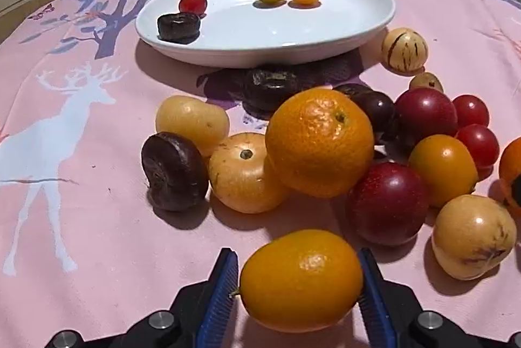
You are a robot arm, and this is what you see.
How far apart are the small orange kumquat-like fruit at pixel 301,287 and the cherry tomato at pixel 193,4 in real space, point to point?
12.6 inches.
I'm about to grab the small orange kumquat-like fruit at pixel 301,287. How wide is it?
1.6 inches.
What's nearer the camera in this picture, the small orange kumquat-like fruit at pixel 301,287 or the dark fruit at pixel 178,26?
The small orange kumquat-like fruit.
